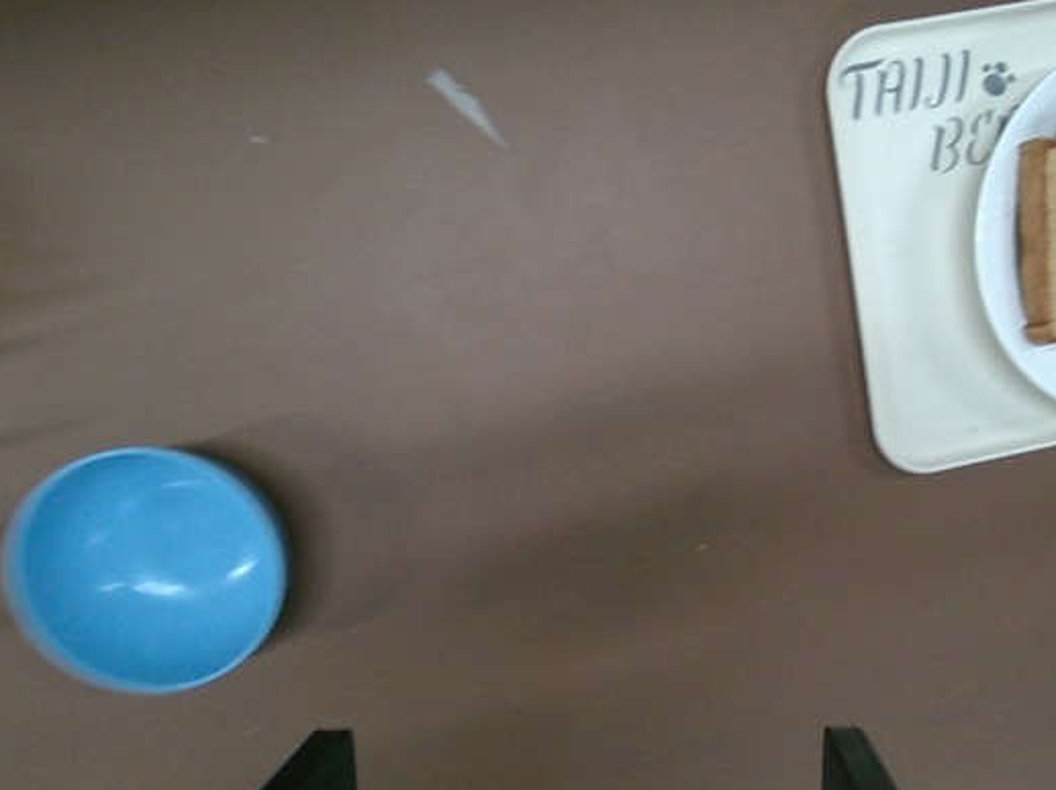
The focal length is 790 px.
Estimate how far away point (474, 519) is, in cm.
47.8
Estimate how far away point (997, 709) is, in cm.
53.3
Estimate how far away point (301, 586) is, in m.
0.474
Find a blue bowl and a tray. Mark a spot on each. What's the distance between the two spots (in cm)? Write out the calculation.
Blue bowl: pixel (141, 550), depth ≈ 44.8 cm
Tray: pixel (924, 90), depth ≈ 46.4 cm
Offset across the image ≈ 52.7 cm
Depth offset = 46.4 - 44.8 = 1.6 cm
Distance = √(offset across the image² + depth offset²) = √(52.7² + 1.6²) = 52.7 cm
